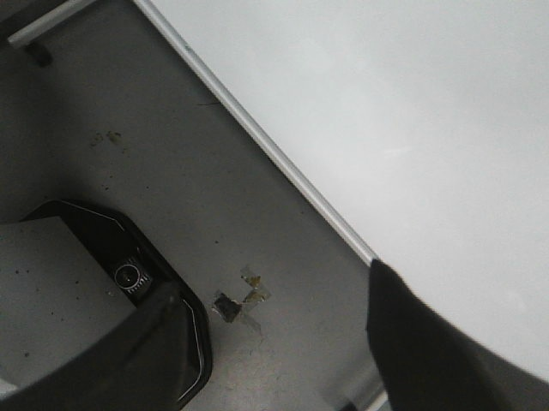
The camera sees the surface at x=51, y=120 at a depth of 37.6 inches.
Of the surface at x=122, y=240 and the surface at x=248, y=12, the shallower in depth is the surface at x=248, y=12.
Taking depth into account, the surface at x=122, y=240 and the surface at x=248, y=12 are 25.2 inches apart.
